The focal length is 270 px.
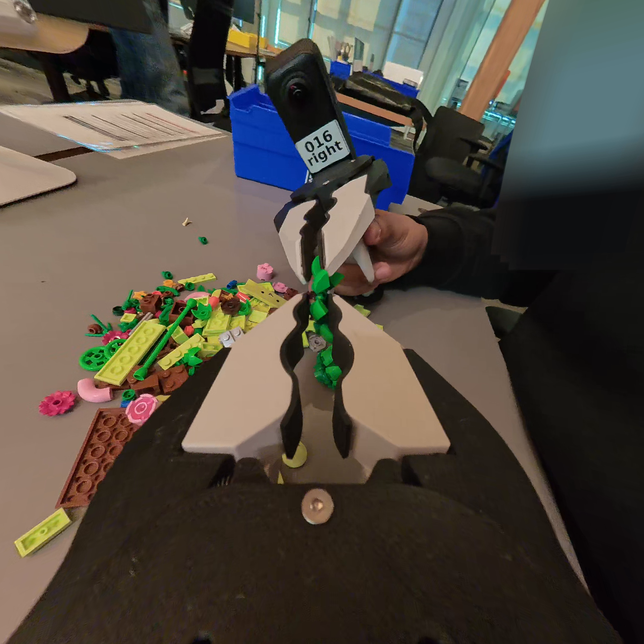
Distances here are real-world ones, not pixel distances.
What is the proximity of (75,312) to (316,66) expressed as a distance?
246mm

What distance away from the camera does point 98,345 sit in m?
0.19

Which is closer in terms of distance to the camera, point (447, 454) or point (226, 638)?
point (226, 638)

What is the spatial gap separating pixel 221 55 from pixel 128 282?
8.051 ft

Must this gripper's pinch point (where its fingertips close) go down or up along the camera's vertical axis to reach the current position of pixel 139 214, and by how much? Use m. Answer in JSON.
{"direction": "up", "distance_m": 0.107}

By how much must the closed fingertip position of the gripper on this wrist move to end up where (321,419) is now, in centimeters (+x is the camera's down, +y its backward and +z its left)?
(8.3, -3.7, 0.1)

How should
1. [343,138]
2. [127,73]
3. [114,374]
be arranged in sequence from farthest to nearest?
[127,73] → [343,138] → [114,374]

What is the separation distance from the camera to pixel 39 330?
0.599ft

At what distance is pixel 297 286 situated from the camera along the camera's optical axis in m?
0.29

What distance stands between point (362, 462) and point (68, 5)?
1.403 ft

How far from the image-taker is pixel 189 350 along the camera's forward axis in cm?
18.2

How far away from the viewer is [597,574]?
0.520 feet

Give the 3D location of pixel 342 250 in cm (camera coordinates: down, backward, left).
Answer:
(-3.7, -14.0, -1.1)

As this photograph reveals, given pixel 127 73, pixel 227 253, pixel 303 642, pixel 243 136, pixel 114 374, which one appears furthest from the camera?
pixel 127 73

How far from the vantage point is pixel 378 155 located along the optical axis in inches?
16.11

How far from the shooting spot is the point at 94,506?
0.05 meters

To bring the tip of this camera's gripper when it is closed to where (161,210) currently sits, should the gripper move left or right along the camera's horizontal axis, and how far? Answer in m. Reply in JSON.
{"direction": "left", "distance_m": 0.192}

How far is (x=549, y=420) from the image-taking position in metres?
0.21

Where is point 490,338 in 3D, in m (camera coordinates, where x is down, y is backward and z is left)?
(0.019, -0.307, -0.191)

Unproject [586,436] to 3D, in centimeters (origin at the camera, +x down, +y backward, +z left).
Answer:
(8.0, -18.8, -18.4)

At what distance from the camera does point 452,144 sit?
2.09 m

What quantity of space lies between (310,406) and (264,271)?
0.473ft

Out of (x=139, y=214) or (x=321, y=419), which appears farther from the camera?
(x=139, y=214)

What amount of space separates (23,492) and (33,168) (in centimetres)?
36.7

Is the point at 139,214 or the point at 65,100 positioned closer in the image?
the point at 139,214

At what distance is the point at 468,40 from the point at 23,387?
22.690 ft

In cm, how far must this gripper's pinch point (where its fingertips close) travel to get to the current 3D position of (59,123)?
56.3
